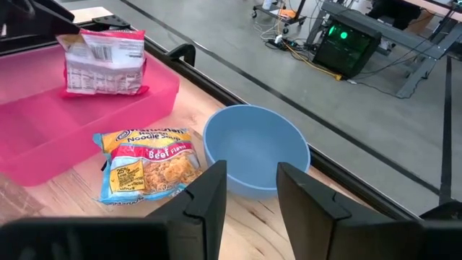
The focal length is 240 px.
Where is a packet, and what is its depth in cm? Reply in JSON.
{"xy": [102, 61], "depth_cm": 36.1}
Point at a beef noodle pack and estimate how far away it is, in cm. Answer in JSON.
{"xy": [148, 162], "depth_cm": 28.7}
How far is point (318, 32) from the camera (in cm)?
296.8
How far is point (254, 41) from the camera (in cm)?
283.4
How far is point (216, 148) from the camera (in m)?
0.353
